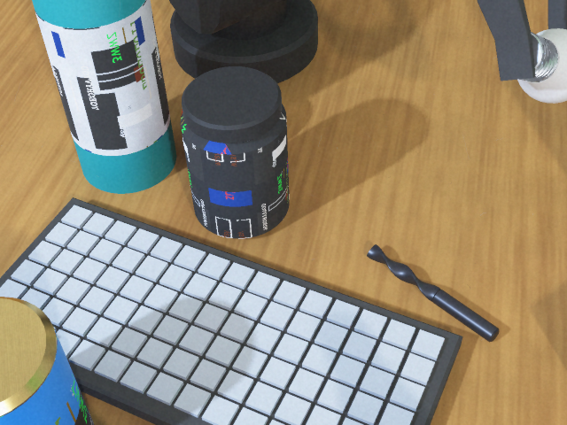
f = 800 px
What distance is the jar at (236, 151) from the camera at?
Options: 26 centimetres | 102 centimetres | 51 centimetres
51 centimetres
Length of the straight line joining the keyboard at (220, 332) and the jar at (236, 151)?
Options: 12 centimetres | 20 centimetres | 33 centimetres
12 centimetres
Estimate how far from the lens the bulb at (558, 66) is.
Options: 45 centimetres | 17 centimetres | 28 centimetres
45 centimetres
